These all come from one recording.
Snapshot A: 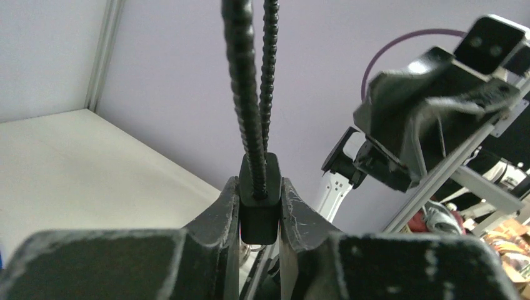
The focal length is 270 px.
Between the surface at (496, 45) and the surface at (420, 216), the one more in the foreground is the surface at (496, 45).
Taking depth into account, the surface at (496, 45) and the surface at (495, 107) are 7.1 cm apart.
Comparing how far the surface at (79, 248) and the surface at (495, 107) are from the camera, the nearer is the surface at (79, 248).
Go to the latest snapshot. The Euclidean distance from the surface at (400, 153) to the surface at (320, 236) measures 17.4 cm.
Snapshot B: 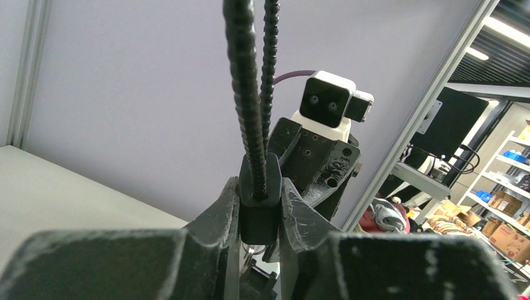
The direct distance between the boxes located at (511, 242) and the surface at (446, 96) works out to 357.5 cm.
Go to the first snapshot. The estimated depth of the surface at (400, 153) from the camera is 21.9 cm.
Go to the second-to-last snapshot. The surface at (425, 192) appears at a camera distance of 72.9 cm.
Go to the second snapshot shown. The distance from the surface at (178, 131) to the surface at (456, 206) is 430.6 cm.
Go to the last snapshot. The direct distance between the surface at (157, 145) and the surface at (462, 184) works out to 470.1 cm.
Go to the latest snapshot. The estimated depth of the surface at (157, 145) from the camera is 80.0 cm.
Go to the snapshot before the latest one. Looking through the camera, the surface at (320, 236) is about 7.5 cm away.
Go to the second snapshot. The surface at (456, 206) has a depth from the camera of 379.1 cm.
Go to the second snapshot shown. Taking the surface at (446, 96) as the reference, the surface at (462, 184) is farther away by 327.1 cm.
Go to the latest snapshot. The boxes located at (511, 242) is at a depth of 317.7 cm.
